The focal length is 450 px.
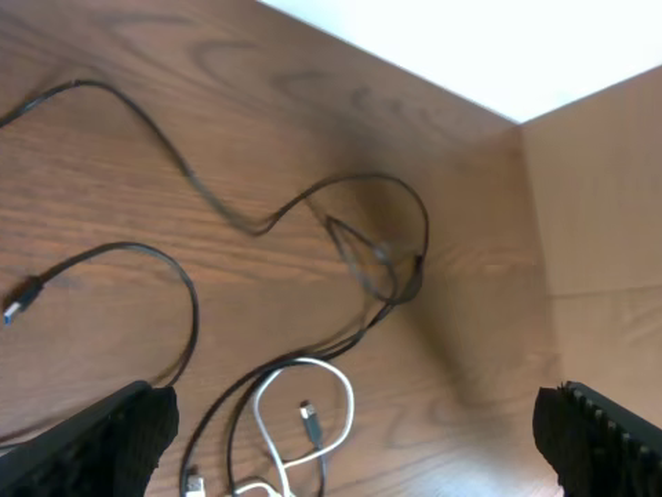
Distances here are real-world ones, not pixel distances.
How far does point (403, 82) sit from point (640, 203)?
0.516 metres

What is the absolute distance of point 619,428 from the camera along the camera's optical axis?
0.222ft

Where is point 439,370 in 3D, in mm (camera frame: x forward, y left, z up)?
(661, -163, -182)

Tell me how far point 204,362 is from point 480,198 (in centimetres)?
60.7

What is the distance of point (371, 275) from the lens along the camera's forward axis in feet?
1.982

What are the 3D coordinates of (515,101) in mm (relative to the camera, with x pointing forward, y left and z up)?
(907, -383, 306)

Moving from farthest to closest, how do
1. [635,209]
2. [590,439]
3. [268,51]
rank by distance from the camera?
[635,209]
[268,51]
[590,439]

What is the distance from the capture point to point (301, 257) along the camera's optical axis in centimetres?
53.2

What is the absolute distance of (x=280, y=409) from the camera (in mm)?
476

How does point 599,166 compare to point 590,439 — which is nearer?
point 590,439

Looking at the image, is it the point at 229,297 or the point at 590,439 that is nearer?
the point at 590,439

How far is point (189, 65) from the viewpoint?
48.2cm

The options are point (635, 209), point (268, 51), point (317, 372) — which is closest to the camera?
point (317, 372)

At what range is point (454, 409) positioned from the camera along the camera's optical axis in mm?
665

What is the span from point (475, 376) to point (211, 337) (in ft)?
1.515

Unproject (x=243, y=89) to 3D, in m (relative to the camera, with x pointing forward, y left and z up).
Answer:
(0.522, 0.100, 0.183)

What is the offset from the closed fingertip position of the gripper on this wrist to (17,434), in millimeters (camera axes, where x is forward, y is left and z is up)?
(239, 230, -100)

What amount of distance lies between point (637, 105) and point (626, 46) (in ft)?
0.457

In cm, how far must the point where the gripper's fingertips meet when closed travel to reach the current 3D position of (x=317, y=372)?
43.5

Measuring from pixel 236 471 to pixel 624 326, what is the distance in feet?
2.566

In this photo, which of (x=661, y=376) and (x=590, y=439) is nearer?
(x=590, y=439)

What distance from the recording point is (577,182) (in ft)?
2.979

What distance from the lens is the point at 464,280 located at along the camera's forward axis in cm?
74.7

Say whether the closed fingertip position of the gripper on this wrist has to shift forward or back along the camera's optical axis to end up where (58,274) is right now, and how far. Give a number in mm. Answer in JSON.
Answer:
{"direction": "forward", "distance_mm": 274}

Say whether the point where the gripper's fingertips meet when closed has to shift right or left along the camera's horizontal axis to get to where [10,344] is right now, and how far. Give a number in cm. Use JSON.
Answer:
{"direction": "left", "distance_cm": 23.9}

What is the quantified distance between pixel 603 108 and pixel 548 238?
0.286m

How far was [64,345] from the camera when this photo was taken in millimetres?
363
